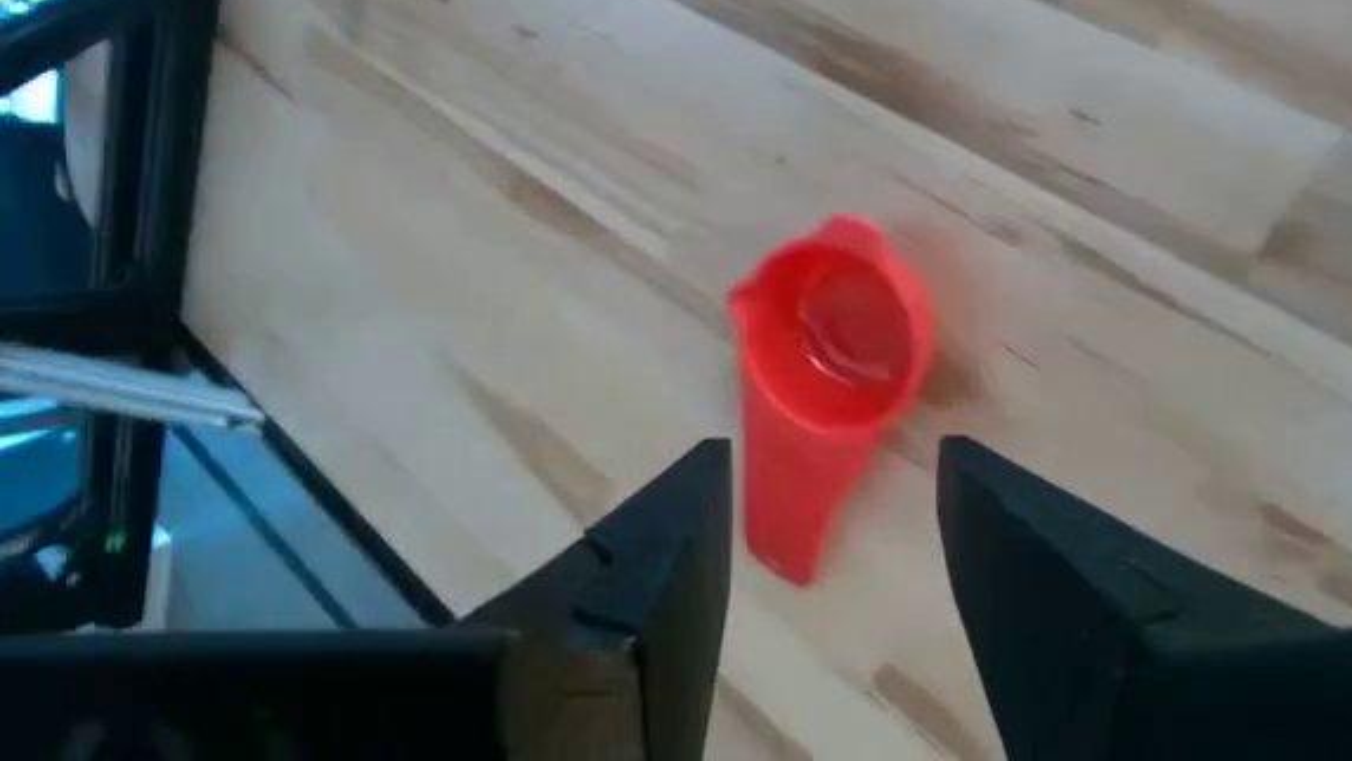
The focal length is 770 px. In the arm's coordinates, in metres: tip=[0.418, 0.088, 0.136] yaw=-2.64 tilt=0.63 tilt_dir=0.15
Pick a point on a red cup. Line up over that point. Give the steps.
Red cup: at (833, 301)
Where the gripper would land: (1075, 342)
Offset right in the picture ≈ -0.071 m
Offset up in the picture ≈ 0.009 m
Picture right, in the arm's axes = (cos(yaw), sin(yaw)) = (cos(-2.64), sin(-2.64)) = (-0.877, -0.481)
Picture up, in the arm's axes = (-sin(yaw), cos(yaw)) = (0.481, -0.877)
Move = offset right · picture right + offset up · picture up = -0.071 · (-0.877, -0.481) + 0.009 · (0.481, -0.877) = (0.067, 0.026) m
New position = tip + move = (0.418, 0.088) + (0.067, 0.026) = (0.485, 0.114) m
Distance to move = √(0.067² + 0.026²) = 0.072 m
Lined up before moving (within 0.02 m)? 0.072 ≥ 0.02, so no
